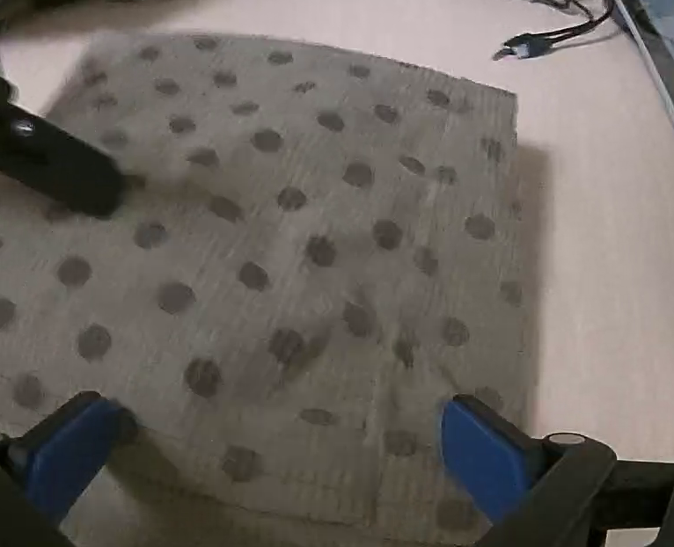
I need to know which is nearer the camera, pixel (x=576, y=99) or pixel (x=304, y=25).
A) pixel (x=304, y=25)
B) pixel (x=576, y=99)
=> B
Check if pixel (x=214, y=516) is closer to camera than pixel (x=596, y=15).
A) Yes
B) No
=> A
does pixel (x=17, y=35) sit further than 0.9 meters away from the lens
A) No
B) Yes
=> A
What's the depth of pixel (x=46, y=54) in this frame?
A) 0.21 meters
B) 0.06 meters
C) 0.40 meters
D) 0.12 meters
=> C
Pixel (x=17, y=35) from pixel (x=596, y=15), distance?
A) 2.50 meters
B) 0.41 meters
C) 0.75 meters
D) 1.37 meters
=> B
